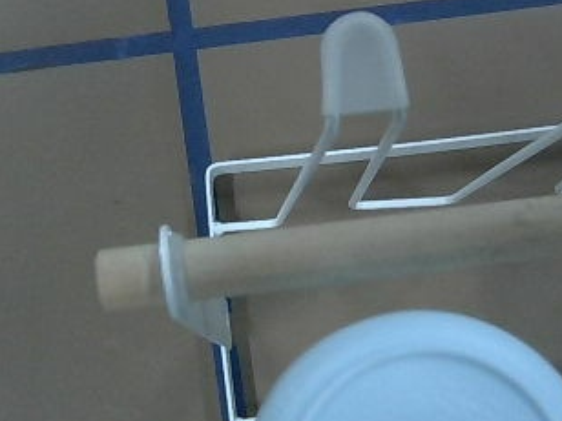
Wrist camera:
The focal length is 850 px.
Depth estimate for the spot at (380, 301), please. (Unit: mm)
348 millimeters
Work out how far the spot at (497, 210) is from the camera's viewpoint. (Unit: mm)
177 millimeters
I want to know how far the spot at (396, 374) is from the camera. (Unit: mm)
139 millimeters
If I drew a straight line from the spot at (70, 416) to the spot at (190, 11), how long would it be (mm)?
178 millimeters
